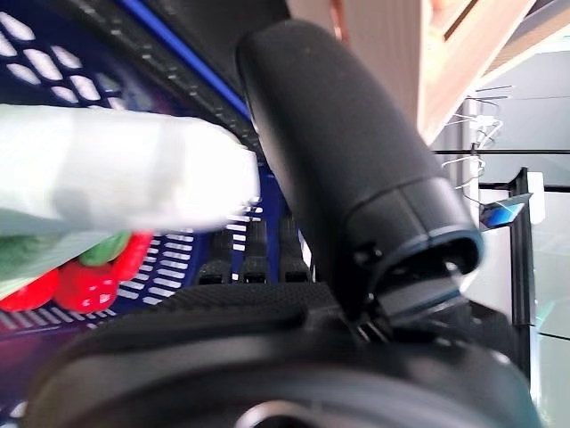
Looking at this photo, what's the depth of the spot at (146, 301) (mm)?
360 millimeters or so.
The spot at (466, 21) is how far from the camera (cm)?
That's 32.8 centimeters.
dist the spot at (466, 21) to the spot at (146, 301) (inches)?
~21.1 inches
